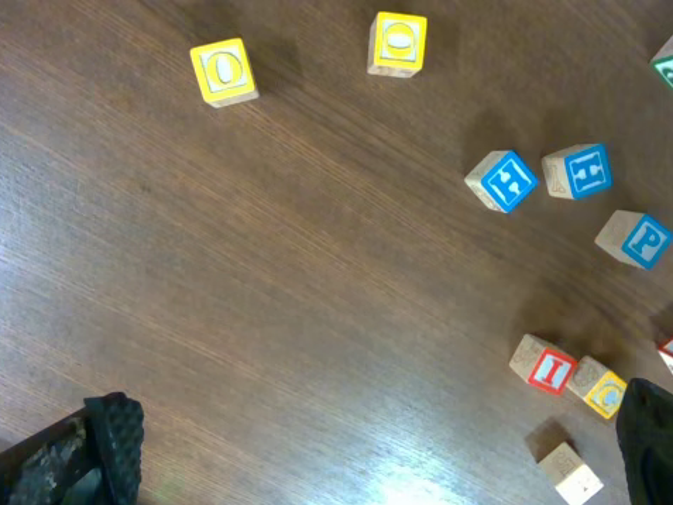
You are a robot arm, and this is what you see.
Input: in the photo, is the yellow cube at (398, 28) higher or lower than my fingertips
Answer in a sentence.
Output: In the photo, the yellow cube at (398, 28) appears higher than the fingertips.
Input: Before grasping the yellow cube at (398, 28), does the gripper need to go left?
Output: nope
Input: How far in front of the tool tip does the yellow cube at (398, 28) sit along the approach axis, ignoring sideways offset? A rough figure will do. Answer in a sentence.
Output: For the fingertips to be even with the yellow cube at (398, 28), the arm must advance 9 inches.
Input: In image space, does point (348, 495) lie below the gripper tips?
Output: Yep.
